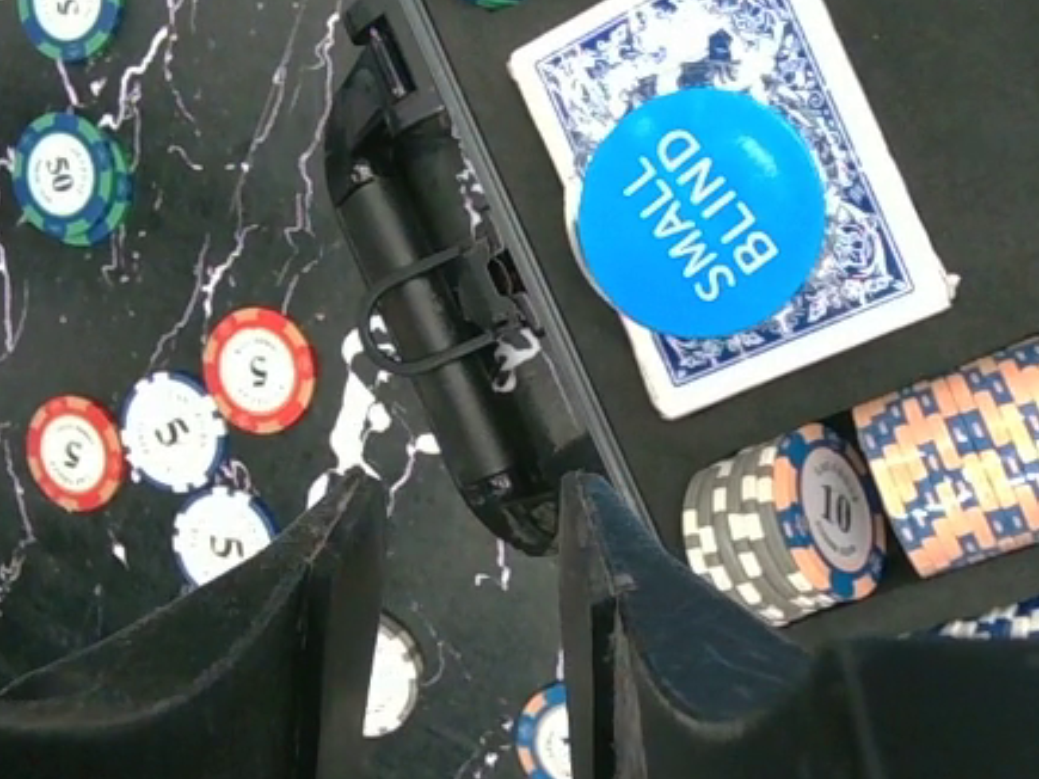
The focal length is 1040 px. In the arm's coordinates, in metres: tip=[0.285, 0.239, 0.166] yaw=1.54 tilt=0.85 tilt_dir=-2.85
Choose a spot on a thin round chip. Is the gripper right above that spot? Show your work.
Thin round chip: at (72, 433)
Where the gripper would land: (622, 415)
Gap right in the image ≈ -0.204 m
Gap up in the image ≈ -0.019 m
Image right, in the arm's axes = (cos(yaw), sin(yaw)) = (cos(1.54), sin(1.54)) = (0.031, 1.000)
Image up, in the arm's axes = (-sin(yaw), cos(yaw)) = (-1.000, 0.031)
Move = gap right × image right + gap up × image up = -0.204 × (0.031, 1.000) + (-0.019) × (-1.000, 0.031) = (0.013, -0.205) m
Target = tip + move = (0.285, 0.239) + (0.013, -0.205) = (0.298, 0.034) m
Length of the move = √(0.013² + (-0.205)²) = 0.205 m
Lined up (within 0.02 m)? 0.205 ≥ 0.02, so no
